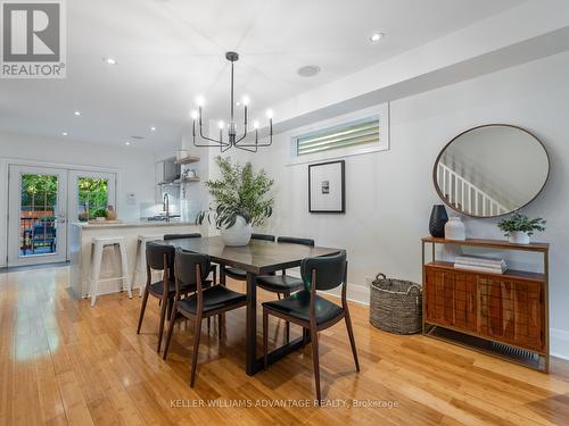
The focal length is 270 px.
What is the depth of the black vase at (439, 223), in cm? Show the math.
Endpoints: (441, 204), (435, 237)
Physical size ≈ 32.7 cm
Size in the image = √((441 − 435)² + (237 − 204)²) = 34 px
Depth = focal length × physical size / size in the image = 270 × 32.7 / 34 = 259.7 cm
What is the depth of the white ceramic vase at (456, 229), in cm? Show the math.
Endpoints: (455, 215), (455, 240)
Physical size ≈ 23.1 cm
Size in the image = 240 − 215 = 25 px
Depth = focal length × physical size / size in the image = 270 × 23.1 / 25 = 249.5 cm
